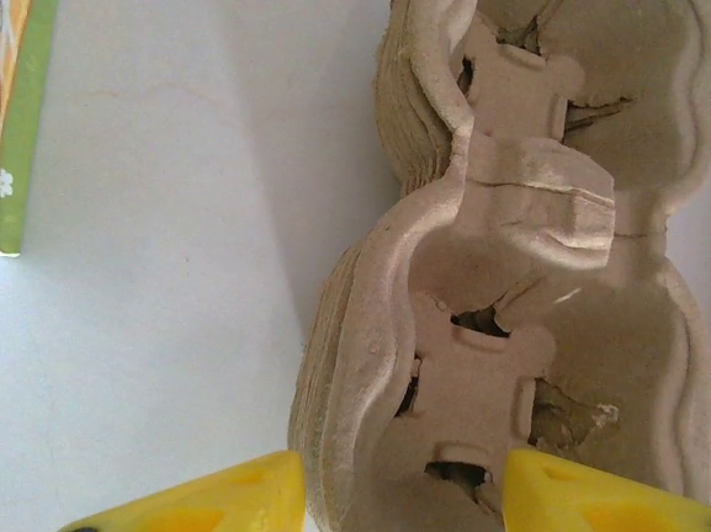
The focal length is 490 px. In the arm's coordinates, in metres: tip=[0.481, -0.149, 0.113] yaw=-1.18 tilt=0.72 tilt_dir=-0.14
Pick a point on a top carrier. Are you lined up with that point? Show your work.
Top carrier: pixel (518, 308)
Spot straight below the gripper: (381, 465)
Offset right in the picture ≈ 0.059 m
Offset up in the picture ≈ 0.040 m
Picture right, in the arm's axes = (cos(yaw), sin(yaw)) = (cos(-1.18), sin(-1.18)) = (0.381, -0.925)
Picture up, in the arm's axes = (-sin(yaw), cos(yaw)) = (0.925, 0.381)
Move = offset right * picture right + offset up * picture up = 0.059 * (0.381, -0.925) + 0.040 * (0.925, 0.381) = (0.059, -0.039) m
Goal = tip + move = (0.481, -0.149) + (0.059, -0.039) = (0.540, -0.188) m
Distance to move = sqrt(0.059^2 + (-0.039)^2) = 0.071 m
Lined up (within 0.02 m)? 0.071 >= 0.02, so no
